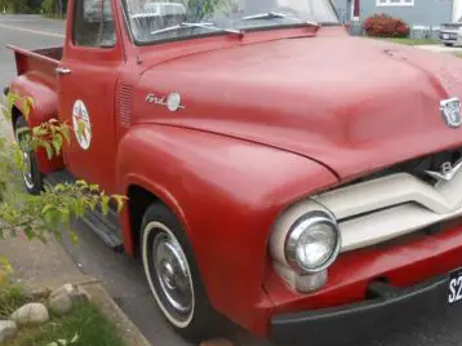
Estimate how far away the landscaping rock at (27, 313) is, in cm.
349.6
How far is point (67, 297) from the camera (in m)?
3.664
